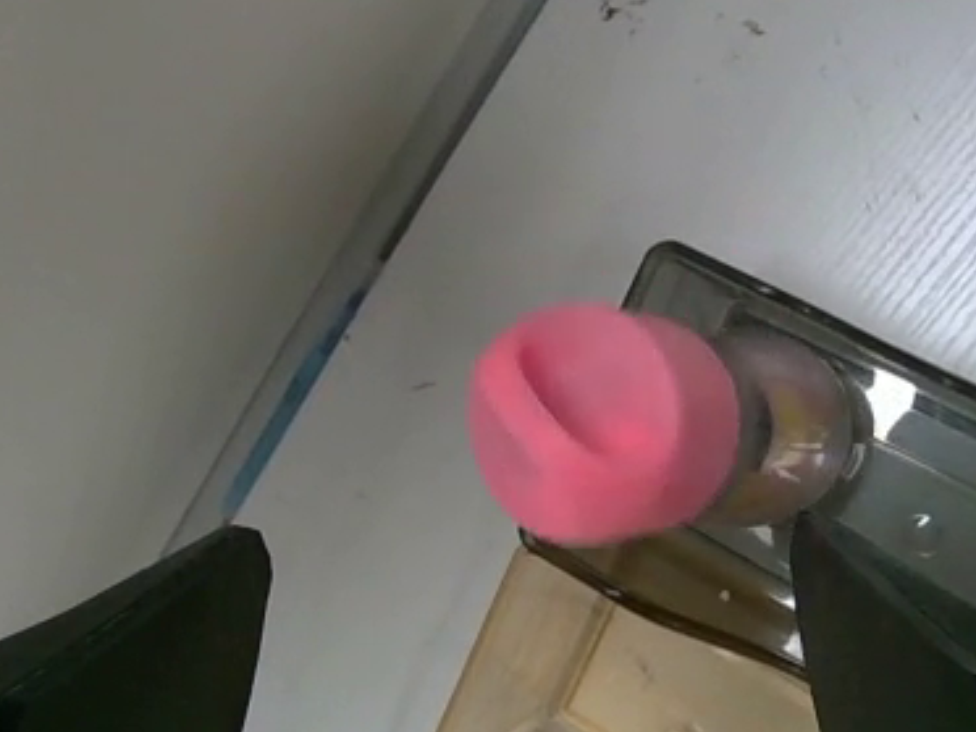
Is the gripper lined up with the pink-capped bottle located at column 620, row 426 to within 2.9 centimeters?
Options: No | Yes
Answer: Yes
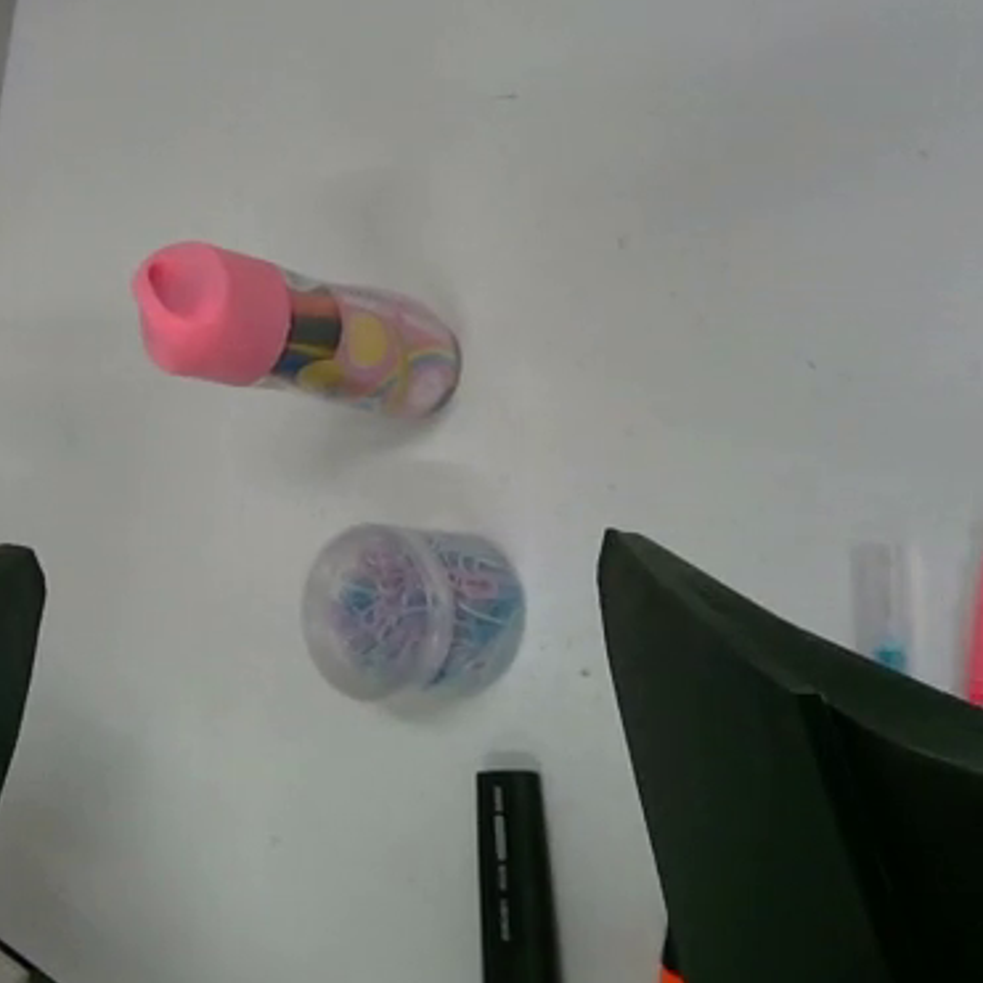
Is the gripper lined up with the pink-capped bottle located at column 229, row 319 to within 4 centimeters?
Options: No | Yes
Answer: No
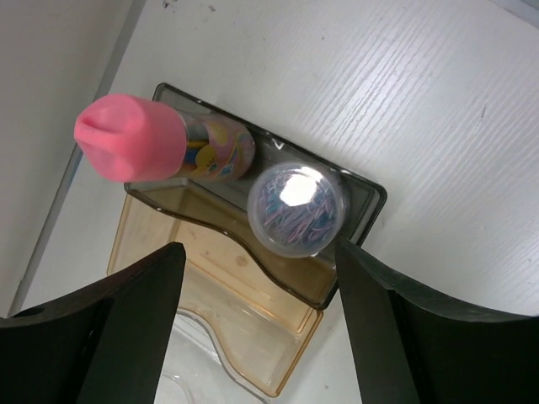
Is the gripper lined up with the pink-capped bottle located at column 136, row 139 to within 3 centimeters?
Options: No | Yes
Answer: No
